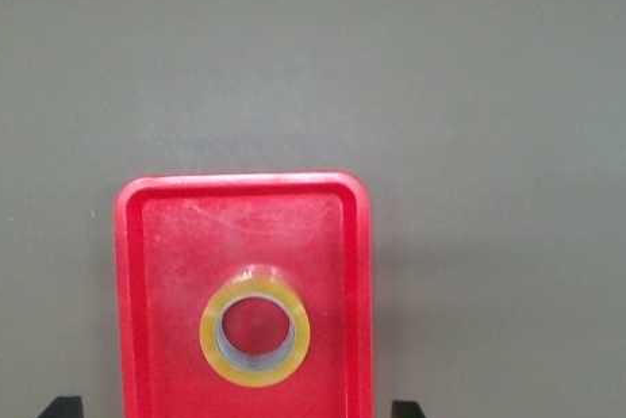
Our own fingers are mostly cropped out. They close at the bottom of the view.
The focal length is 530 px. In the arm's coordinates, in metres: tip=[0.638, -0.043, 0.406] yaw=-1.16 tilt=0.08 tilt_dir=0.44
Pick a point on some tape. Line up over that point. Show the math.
Tape: at (250, 369)
Going straight down, the gripper lands at: (264, 263)
Gap right in the image ≈ -0.015 m
Gap up in the image ≈ -0.106 m
Image right, in the arm's axes = (cos(yaw), sin(yaw)) = (cos(-1.16), sin(-1.16)) = (0.399, -0.917)
Image up, in the arm's axes = (-sin(yaw), cos(yaw)) = (0.917, 0.399)
Move = gap right * image right + gap up * image up = -0.015 * (0.399, -0.917) + (-0.106) * (0.917, 0.399) = (-0.103, -0.029) m
New position = tip + move = (0.638, -0.043) + (-0.103, -0.029) = (0.535, -0.072) m
Distance to move = sqrt((-0.103)^2 + (-0.029)^2) = 0.107 m
Lined up before moving (within 0.02 m)? 0.107 >= 0.02, so no
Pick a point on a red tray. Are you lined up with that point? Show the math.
Red tray: at (194, 233)
Going straight down, the gripper lands at: (264, 263)
Gap right in the image ≈ -0.076 m
Gap up in the image ≈ 0.033 m
Image right, in the arm's axes = (cos(yaw), sin(yaw)) = (cos(-1.16), sin(-1.16)) = (0.399, -0.917)
Image up, in the arm's axes = (-sin(yaw), cos(yaw)) = (0.917, 0.399)
Move = gap right * image right + gap up * image up = -0.076 * (0.399, -0.917) + 0.033 * (0.917, 0.399) = (0.000, 0.083) m
New position = tip + move = (0.638, -0.043) + (0.000, 0.083) = (0.638, 0.040) m
Distance to move = sqrt(0.000^2 + 0.083^2) = 0.083 m
Lined up (within 0.02 m)? 0.083 >= 0.02, so no
